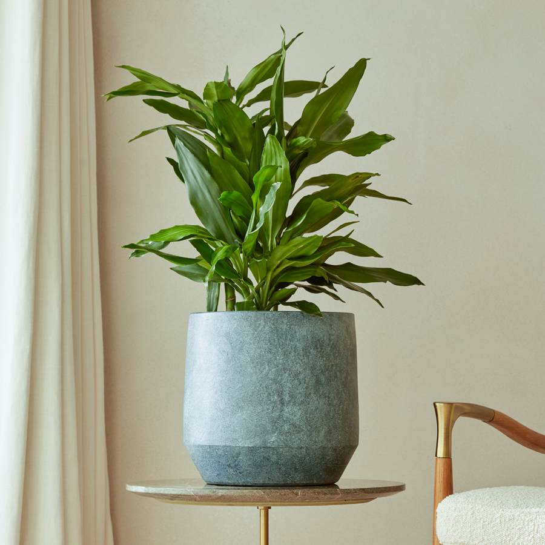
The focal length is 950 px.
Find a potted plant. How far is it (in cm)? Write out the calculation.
Location: (263, 266)
Edges: (281, 484), (284, 33)
Span in the image = √((284 - 281)² + (484 - 33)²) = 451 px
Real span ≈ 77.9 cm
Depth = focal length · real span / span in the image = 950 · 77.9 / 451 = 164.1 cm
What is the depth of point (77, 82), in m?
2.143
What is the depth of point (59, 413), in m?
1.882
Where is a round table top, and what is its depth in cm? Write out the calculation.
Location: (266, 493)
Edges: (128, 488), (401, 491)
Span in the image = √((401 - 128)² + (491 - 488)²) = 273 px
Real span ≈ 43.6 cm
Depth = focal length · real span / span in the image = 950 · 43.6 / 273 = 151.7 cm
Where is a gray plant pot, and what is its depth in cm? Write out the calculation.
Location: (270, 397)
Edges: (256, 484), (285, 312)
Span in the image = √((285 - 256)² + (484 - 312)²) = 174 px
Real span ≈ 29.4 cm
Depth = focal length · real span / span in the image = 950 · 29.4 / 174 = 160.5 cm
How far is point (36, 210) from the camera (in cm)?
187.7
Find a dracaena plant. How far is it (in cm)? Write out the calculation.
Location: (264, 186)
Edges: (218, 82), (320, 315)
Span in the image = √((320 - 218)² + (315 - 82)²) = 254 px
Real span ≈ 45.0 cm
Depth = focal length · real span / span in the image = 950 · 45.0 / 254 = 168.3 cm
